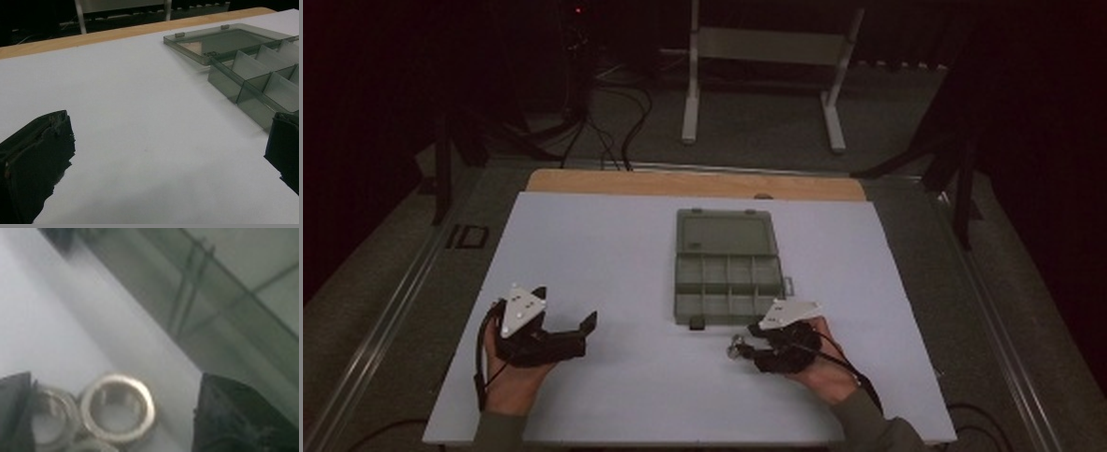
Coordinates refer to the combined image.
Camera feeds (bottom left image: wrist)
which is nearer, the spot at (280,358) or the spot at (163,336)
spot at (280,358)
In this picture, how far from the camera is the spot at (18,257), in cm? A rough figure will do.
16
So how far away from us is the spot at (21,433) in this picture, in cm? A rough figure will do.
8
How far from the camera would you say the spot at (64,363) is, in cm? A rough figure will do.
15
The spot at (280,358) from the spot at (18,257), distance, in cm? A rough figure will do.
10
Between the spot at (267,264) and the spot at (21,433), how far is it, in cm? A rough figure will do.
10
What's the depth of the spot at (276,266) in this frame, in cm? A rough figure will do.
17
